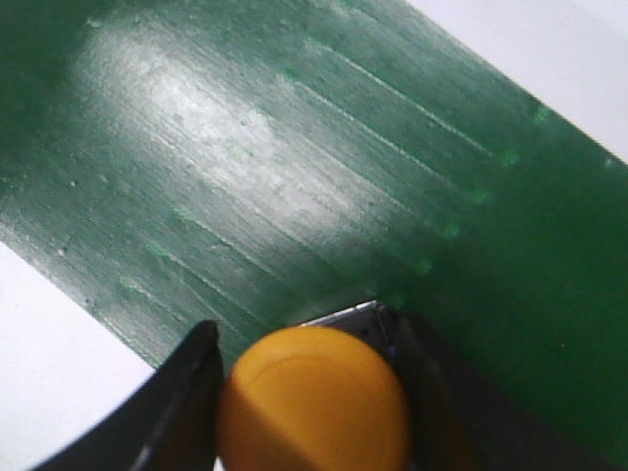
Operator: How much distance separates the camera from the point at (24, 352), in cm? Just the number.
Robot: 26.3
Operator: How much distance separates the camera from the point at (167, 145), in cm? Just the number.
Robot: 18.6
Operator: How much distance separates the camera from the point at (477, 317), in cm? Just the number.
Robot: 18.0
Operator: How much distance separates the camera from the point at (42, 393), in cm? Just the number.
Robot: 26.2
